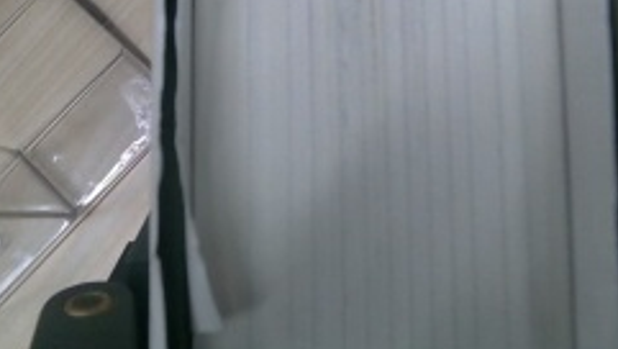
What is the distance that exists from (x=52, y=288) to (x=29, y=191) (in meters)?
0.051

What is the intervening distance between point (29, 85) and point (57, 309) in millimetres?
246

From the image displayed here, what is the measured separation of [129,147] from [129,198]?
2.6 centimetres

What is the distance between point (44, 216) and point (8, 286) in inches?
1.56

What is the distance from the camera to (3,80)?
0.917ft

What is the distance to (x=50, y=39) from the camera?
282mm

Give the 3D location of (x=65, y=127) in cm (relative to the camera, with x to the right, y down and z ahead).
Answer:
(-12.6, -2.5, 28.0)

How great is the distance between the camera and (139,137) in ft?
0.918

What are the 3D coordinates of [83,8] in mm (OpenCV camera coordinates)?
(-119, -87, 283)

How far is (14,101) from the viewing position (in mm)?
279

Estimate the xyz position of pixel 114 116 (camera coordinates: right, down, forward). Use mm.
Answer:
(-101, -30, 281)

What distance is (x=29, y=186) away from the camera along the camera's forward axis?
0.905 ft

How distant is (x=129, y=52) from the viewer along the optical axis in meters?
0.283

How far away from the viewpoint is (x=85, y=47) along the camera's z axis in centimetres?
28.2

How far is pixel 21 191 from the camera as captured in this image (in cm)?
27.5

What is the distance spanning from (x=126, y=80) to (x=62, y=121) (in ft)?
0.130

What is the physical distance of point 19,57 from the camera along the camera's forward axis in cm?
28.0
